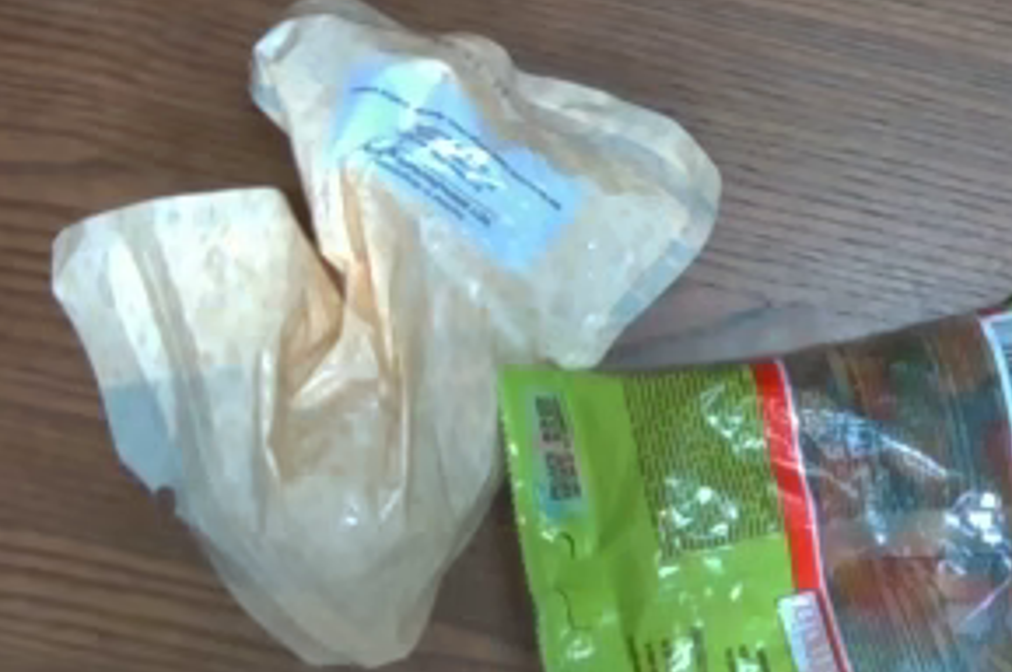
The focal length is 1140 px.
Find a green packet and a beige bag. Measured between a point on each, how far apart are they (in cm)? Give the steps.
Green packet: at (810, 575), depth ≈ 33.8 cm
Beige bag: at (513, 197), depth ≈ 31.5 cm
Gap in the image plane ≈ 13.6 cm
Depth gap = 33.8 − 31.5 = 2.3 cm
Straight-line distance = √(gap in the image plane² + depth gap²) = √(13.6² + 2.3²) = 13.8 cm
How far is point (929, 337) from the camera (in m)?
0.361
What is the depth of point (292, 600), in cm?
33.3
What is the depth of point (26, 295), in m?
0.359
